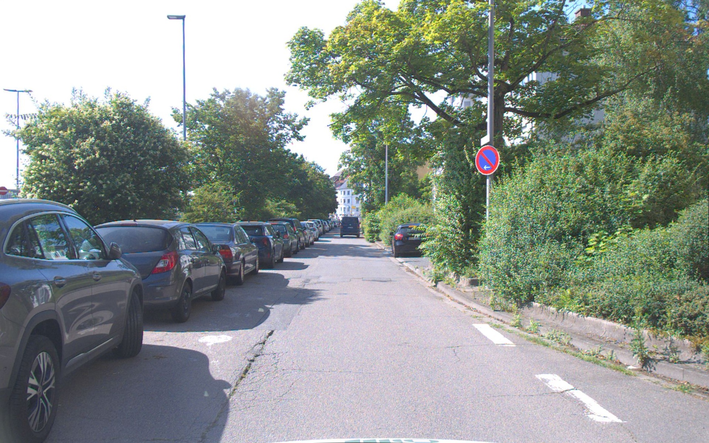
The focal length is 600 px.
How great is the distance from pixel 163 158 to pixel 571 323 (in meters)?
9.24

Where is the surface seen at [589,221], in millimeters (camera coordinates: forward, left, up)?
(9731, -3741, -53)

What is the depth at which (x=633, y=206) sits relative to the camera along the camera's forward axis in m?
9.33

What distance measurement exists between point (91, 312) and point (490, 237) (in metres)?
7.64

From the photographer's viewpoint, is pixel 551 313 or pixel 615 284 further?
pixel 551 313

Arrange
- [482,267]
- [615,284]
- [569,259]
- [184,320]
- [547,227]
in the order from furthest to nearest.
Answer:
[482,267]
[547,227]
[569,259]
[184,320]
[615,284]

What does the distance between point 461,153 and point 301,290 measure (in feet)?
15.4

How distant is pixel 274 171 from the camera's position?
31.3 m

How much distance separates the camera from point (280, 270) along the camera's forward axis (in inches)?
736

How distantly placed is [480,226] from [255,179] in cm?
1686

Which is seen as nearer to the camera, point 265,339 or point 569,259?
point 265,339

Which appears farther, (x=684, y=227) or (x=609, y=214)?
(x=609, y=214)

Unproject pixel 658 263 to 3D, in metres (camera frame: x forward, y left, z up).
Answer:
(7.37, -3.68, -0.54)

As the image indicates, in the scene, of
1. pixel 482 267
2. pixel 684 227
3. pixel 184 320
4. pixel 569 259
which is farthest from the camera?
pixel 482 267

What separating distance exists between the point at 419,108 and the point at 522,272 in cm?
1384

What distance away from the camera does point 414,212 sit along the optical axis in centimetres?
3509

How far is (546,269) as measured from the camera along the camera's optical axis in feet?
30.4

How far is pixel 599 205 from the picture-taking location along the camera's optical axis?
9.70 m

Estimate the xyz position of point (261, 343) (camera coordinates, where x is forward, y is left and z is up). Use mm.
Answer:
(7520, 1244, -1513)

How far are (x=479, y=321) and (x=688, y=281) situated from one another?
3.10m

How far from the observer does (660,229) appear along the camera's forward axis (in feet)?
27.7

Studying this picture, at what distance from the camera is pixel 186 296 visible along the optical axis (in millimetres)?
8814

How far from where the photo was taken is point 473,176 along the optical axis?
43.5 ft
